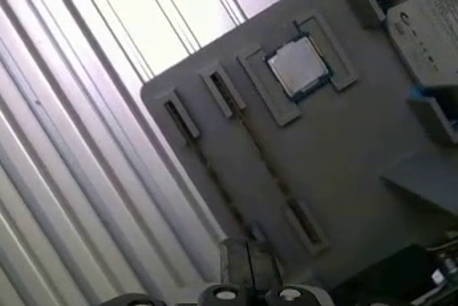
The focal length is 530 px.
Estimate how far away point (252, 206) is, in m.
0.370
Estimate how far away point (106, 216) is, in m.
0.379
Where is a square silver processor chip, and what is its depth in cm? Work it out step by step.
Position in the image: (298, 67)
Edge pixels: (285, 45), (312, 88)
Size in the image = sqrt((312 - 285)^2 + (88 - 45)^2) = 51 px
Physical size ≈ 3.5 cm
Distance from the camera = focal length * physical size / size in the image = 530 * 3.5 / 51 = 36.4 cm
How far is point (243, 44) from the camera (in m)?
0.368
